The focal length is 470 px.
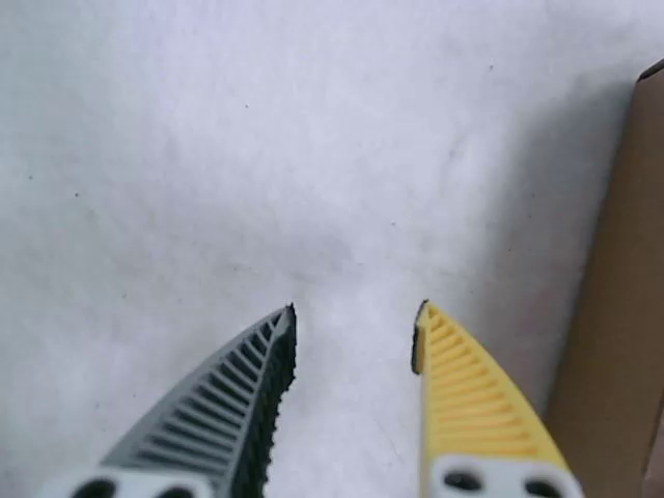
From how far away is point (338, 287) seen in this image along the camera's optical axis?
6.05 inches

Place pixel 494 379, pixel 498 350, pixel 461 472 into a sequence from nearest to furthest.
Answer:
pixel 461 472, pixel 494 379, pixel 498 350

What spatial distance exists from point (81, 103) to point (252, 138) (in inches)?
2.28

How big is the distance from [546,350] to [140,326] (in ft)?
0.434

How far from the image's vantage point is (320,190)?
0.506ft

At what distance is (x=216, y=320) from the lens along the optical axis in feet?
0.505

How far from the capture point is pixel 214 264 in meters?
0.154

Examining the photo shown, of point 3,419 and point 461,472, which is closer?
point 461,472

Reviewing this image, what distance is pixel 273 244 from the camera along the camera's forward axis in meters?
0.154

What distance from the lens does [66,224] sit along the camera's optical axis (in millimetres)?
155

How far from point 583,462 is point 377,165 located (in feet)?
0.338

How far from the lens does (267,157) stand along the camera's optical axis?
0.507ft

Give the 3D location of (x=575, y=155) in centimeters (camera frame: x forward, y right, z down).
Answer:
(15.2, 7.9, -3.1)

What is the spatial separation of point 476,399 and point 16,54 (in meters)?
0.177

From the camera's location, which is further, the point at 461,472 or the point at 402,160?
the point at 402,160

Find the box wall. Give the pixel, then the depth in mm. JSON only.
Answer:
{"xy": [623, 312], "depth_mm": 123}

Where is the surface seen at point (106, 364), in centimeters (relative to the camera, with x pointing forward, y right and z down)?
(15.4, -7.4, 3.7)

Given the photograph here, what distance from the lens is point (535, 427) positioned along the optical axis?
3.49 inches
